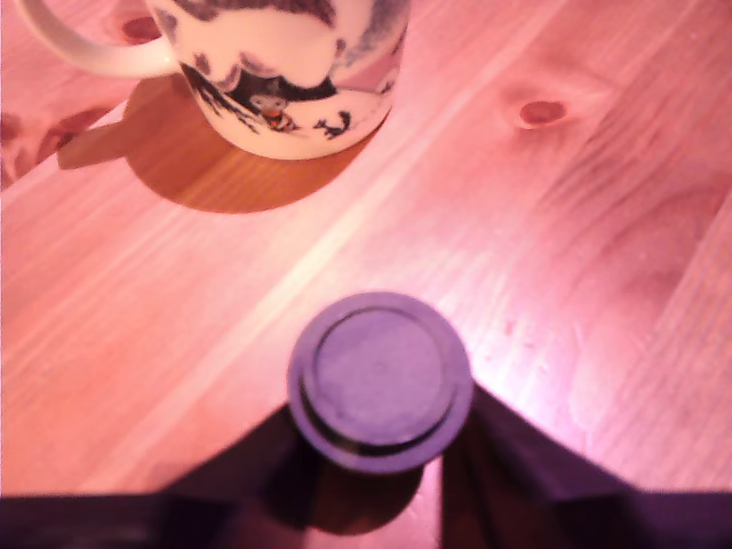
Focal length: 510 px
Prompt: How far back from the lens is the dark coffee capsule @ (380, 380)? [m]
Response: About 0.096 meters from the camera.

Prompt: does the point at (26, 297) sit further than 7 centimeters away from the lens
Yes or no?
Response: yes

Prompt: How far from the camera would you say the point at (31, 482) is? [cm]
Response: 12.7 centimeters or so.

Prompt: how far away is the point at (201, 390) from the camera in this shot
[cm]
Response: The point at (201, 390) sits about 13.8 centimeters away.

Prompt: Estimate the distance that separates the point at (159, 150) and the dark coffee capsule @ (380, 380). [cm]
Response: About 12.5 centimeters, straight-line.

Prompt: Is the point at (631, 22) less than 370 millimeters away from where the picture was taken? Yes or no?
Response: yes

